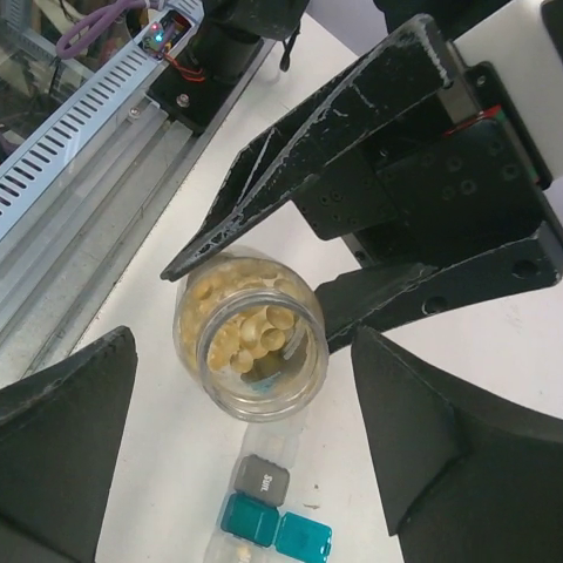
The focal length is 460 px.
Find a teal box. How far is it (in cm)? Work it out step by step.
Position in the image: (249, 519)
Edges: (225, 509), (276, 529)
Span in the image = √((276 - 225)² + (529 - 509)²) = 55 px
True span ≈ 4.1 cm
Depth = focal length · true span / span in the image = 460 · 4.1 / 55 = 34.3 cm
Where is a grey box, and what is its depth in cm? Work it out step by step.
Position in the image: (262, 480)
Edges: (239, 469), (287, 491)
Span in the image = √((287 - 239)² + (491 - 469)²) = 53 px
True span ≈ 4.2 cm
Depth = focal length · true span / span in the image = 460 · 4.2 / 53 = 36.5 cm
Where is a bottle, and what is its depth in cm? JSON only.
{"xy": [249, 317], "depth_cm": 12.3}
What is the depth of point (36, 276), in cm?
34.7
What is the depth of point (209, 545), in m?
0.328
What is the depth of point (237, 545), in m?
0.320
